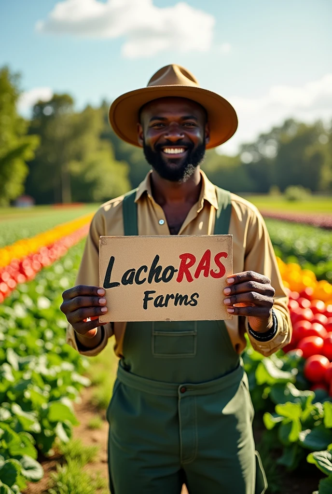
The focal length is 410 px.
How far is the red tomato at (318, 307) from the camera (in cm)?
465.6
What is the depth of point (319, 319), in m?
4.289
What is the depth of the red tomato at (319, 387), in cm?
342.0
